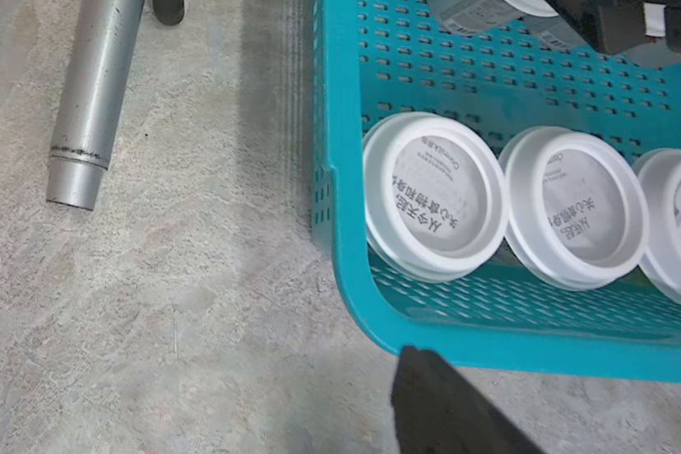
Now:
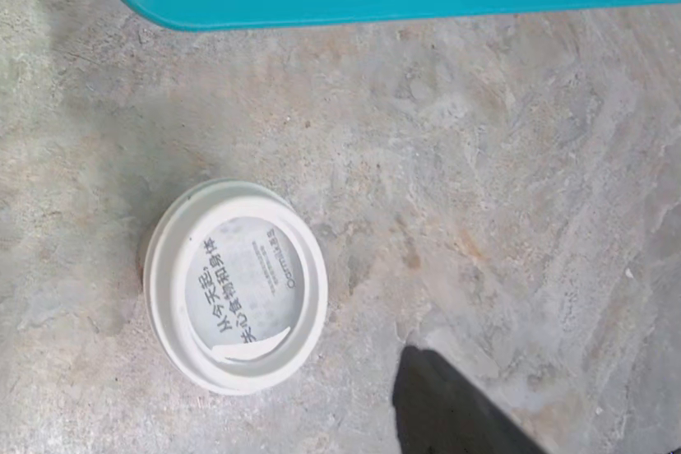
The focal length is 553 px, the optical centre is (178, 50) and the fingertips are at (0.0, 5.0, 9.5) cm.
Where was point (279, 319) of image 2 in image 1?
out of view
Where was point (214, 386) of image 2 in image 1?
out of view
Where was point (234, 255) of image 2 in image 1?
out of view
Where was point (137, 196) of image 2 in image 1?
[300, 450]
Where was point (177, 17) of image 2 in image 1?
[388, 338]
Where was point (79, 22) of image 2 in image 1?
[266, 262]
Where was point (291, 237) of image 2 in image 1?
out of view
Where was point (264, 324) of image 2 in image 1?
out of view
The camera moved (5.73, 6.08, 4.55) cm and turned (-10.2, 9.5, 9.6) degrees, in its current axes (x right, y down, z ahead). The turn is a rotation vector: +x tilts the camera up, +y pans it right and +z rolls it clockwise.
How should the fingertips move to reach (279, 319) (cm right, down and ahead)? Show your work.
Same point in image 1: out of view, so can't triangulate
Depth by eye ~ 19.8 cm
Right of the camera ~ 3.6 cm
Down from the camera ~ 9.0 cm
Offset = (right, down, depth) - fingertips = (3.6, 9.0, 19.8) - (0.0, 5.0, 9.5) = (3.6, 4.0, 10.3) cm
Between the fingers? no
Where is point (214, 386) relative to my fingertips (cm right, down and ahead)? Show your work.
Same point in image 1: out of view, so can't triangulate
Depth by eye ~ 19.5 cm
Right of the camera ~ 1.3 cm
Down from the camera ~ 11.1 cm
Offset = (right, down, depth) - fingertips = (1.3, 11.1, 19.5) - (0.0, 5.0, 9.5) = (1.3, 6.1, 10.0) cm
Between the fingers? no
